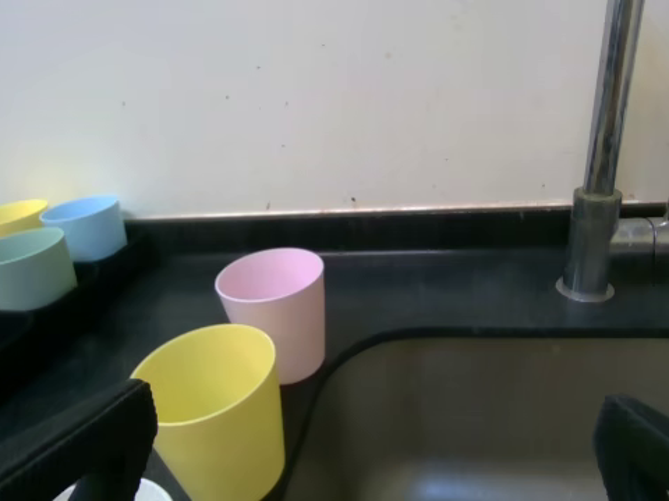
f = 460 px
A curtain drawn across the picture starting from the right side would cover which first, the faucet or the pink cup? the faucet
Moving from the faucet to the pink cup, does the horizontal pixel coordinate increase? no
